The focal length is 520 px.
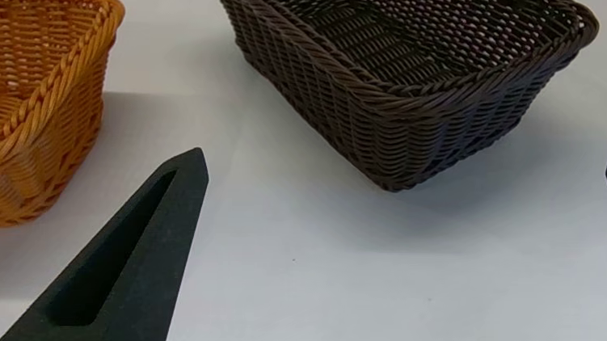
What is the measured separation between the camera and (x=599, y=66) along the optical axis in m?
0.450

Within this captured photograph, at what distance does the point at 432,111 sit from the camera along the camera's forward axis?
0.278 metres

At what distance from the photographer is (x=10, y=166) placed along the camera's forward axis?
30.5 cm

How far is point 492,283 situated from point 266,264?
12.9 centimetres

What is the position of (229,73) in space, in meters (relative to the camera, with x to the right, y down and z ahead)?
(-0.063, -0.084, 0.462)

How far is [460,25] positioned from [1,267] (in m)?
0.376

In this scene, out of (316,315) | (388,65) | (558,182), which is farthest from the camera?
(388,65)

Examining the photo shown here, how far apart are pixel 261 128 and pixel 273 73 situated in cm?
4.9

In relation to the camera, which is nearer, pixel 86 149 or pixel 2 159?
pixel 2 159

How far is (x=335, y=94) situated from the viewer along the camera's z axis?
12.55 inches

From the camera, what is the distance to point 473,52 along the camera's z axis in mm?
430

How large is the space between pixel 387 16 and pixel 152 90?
0.763 feet

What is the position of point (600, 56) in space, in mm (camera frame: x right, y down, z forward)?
(277, -106, 461)

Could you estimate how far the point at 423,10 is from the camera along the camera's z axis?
47.2cm

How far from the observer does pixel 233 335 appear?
0.270m

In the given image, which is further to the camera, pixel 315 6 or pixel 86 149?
pixel 315 6

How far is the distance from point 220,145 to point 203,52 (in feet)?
0.465

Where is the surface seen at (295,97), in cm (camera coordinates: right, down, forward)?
(-0.5, -5.5, 39.8)

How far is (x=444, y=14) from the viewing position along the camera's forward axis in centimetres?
45.2

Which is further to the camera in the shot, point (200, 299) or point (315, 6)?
point (315, 6)

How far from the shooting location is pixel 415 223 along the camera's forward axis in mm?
320

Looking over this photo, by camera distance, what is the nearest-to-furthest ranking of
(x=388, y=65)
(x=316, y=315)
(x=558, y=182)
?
(x=316, y=315) → (x=558, y=182) → (x=388, y=65)
